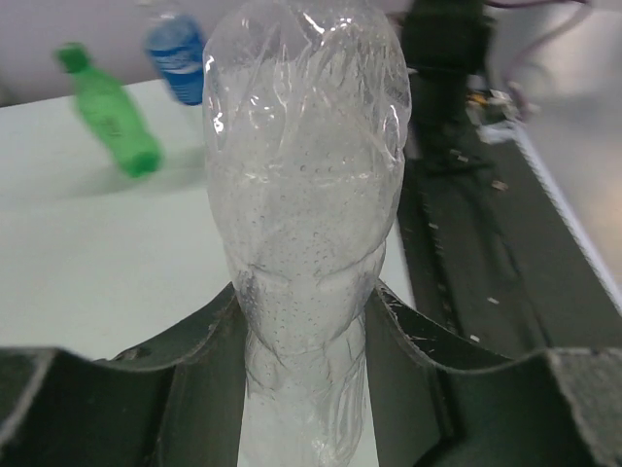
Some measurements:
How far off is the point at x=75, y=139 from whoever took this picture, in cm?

58.6 cm

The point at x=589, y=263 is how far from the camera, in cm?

31.4 cm

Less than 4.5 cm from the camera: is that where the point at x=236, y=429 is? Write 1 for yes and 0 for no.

0

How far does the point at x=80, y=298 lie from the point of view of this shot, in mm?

387 mm

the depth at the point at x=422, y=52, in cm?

36.6 cm

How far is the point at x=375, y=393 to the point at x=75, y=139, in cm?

64.3 cm

